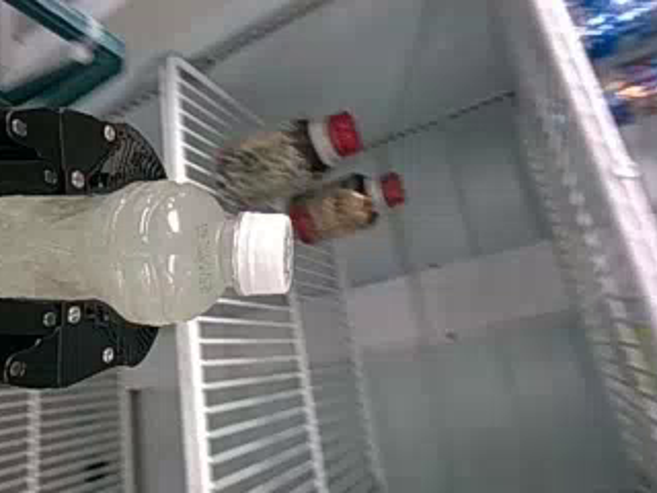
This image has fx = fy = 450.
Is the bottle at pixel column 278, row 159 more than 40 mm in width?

Yep.

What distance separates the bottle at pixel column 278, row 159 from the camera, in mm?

The bottle at pixel column 278, row 159 is at a depth of 380 mm.

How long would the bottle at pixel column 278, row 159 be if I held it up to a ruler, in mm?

Taking its longest dimension, the bottle at pixel column 278, row 159 measures about 130 mm.

